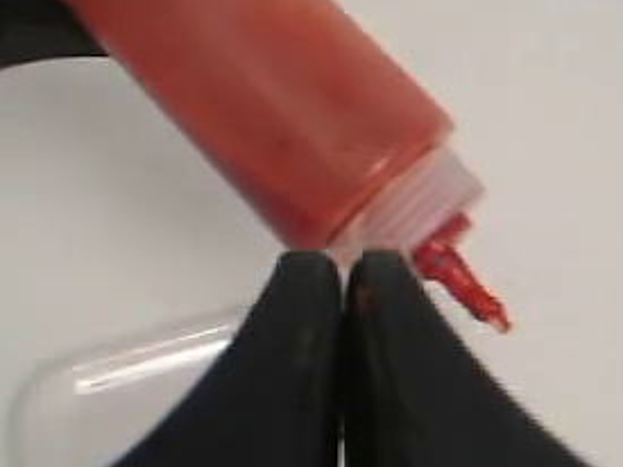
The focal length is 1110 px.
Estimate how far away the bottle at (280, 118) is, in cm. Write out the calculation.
Physical span: about 5.7 cm
Endpoints: (225, 174), (364, 35)
Span in the image = sqrt((364 - 225)^2 + (174 - 35)^2) = 197 px
Depth = focal length * physical span / span in the image = 1110 * 5.7 / 197 = 32.1 cm
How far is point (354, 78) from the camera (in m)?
0.312
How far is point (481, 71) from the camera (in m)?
0.686
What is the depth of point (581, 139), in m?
0.641
